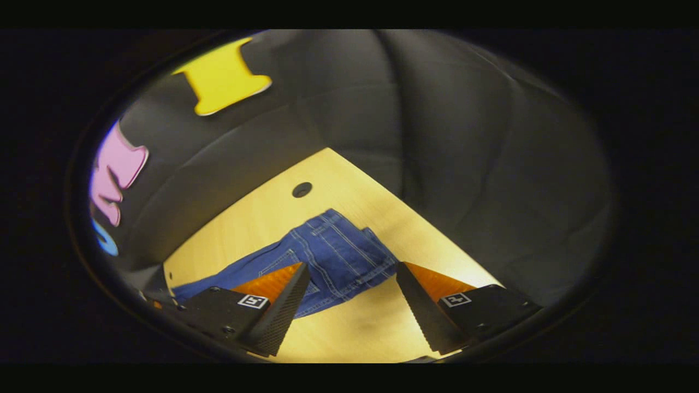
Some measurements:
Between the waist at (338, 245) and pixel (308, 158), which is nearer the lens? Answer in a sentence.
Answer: When pixel (308, 158) and the waist at (338, 245) are compared by distance to the camera, the closer is the waist at (338, 245).
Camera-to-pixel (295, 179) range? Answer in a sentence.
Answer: The depth at pixel (295, 179) is 15.5 in.
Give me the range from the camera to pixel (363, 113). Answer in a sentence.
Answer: Pixel (363, 113) is at a depth of 14.9 in.
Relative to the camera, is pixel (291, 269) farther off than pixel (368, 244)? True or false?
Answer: false
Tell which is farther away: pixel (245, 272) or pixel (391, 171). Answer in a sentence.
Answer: Seen from the camera, of pixel (245, 272) and pixel (391, 171) the further one is pixel (391, 171).
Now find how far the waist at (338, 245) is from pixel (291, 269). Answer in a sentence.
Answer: distance from pixel (291, 269) to the waist at (338, 245) is roughly 4.8 in
